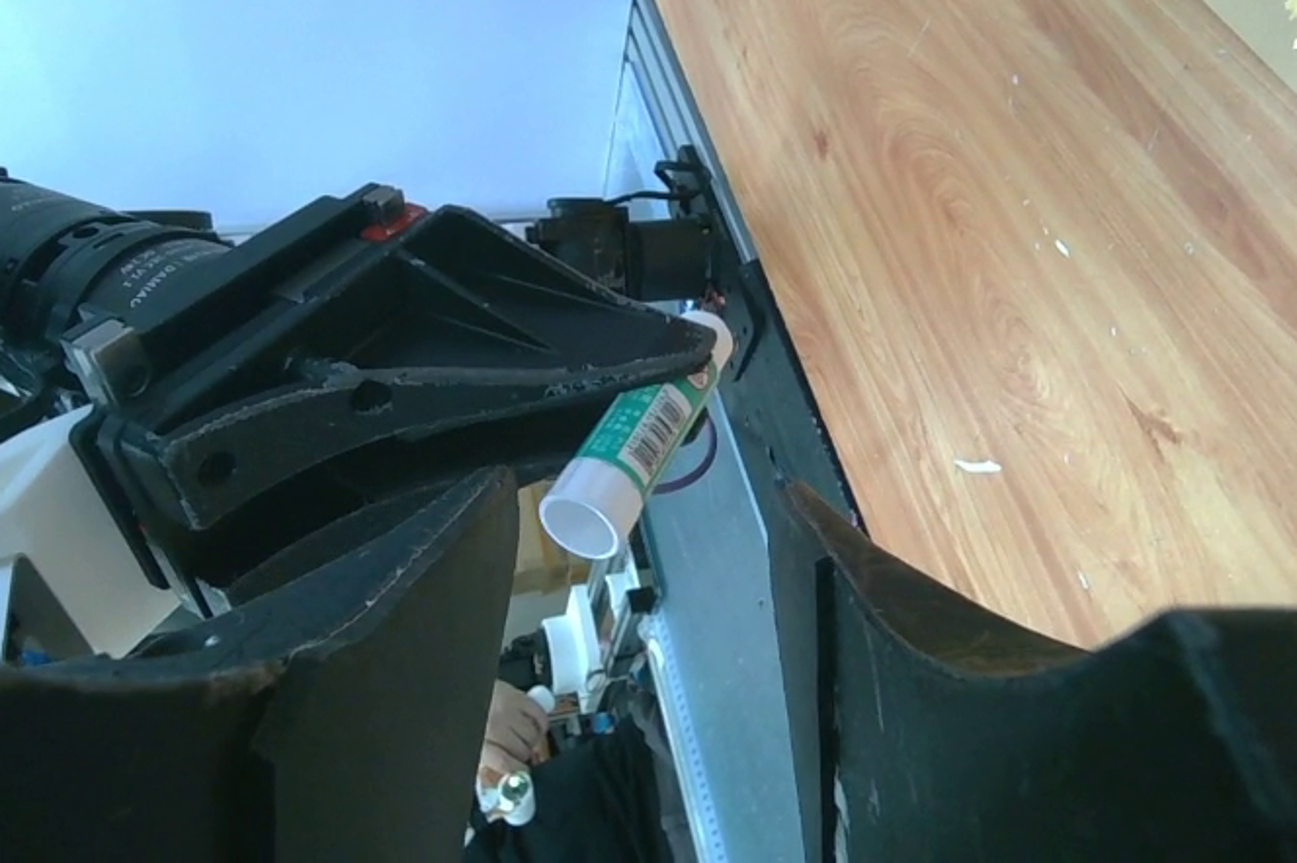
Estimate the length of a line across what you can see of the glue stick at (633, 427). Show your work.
Real size ≈ 1.7 cm
Opposite edges: (609, 410), (671, 455)
Size in the image = √((671 - 609)² + (455 - 410)²) = 77 px
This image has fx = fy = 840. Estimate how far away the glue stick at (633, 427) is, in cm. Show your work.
Distance = focal length · real size / size in the image = 840 · 1.7 / 77 = 18.5 cm
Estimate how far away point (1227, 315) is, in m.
0.248
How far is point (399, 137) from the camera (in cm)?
85.6
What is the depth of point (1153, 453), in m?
0.279
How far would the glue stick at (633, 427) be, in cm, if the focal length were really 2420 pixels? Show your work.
Distance = focal length · real size / size in the image = 2420 · 1.7 / 77 = 53.4 cm
